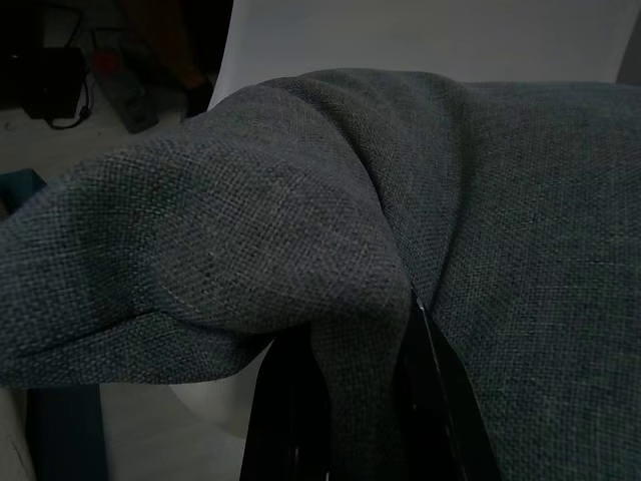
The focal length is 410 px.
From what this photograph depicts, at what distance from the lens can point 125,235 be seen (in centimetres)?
6.5

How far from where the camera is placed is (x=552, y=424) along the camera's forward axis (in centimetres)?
7.6

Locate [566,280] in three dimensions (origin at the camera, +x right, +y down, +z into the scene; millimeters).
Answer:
(55, 10, 94)

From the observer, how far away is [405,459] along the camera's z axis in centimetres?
7.1

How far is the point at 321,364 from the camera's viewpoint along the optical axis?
2.70 inches

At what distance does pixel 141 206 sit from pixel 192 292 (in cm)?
1.6

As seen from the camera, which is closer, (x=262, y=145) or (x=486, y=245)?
(x=262, y=145)

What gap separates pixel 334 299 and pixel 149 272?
3.0 cm

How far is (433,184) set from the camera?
0.367 ft

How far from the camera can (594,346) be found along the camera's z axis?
0.273 feet

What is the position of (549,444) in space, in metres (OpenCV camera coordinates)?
(0.040, 0.037, 0.075)

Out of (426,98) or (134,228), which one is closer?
(134,228)

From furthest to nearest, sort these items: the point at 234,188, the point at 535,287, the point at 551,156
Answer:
the point at 551,156, the point at 535,287, the point at 234,188

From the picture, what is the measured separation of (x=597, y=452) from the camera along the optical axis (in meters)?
0.072

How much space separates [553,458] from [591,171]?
0.075 meters

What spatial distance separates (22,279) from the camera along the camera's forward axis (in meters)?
0.061

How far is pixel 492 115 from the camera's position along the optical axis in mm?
132

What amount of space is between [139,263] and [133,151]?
1.8 centimetres

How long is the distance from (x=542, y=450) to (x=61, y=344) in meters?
0.084

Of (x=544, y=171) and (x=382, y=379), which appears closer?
(x=382, y=379)

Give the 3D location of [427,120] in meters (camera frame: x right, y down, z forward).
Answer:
(0.032, -0.037, 0.129)

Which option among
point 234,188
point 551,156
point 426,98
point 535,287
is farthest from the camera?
point 426,98
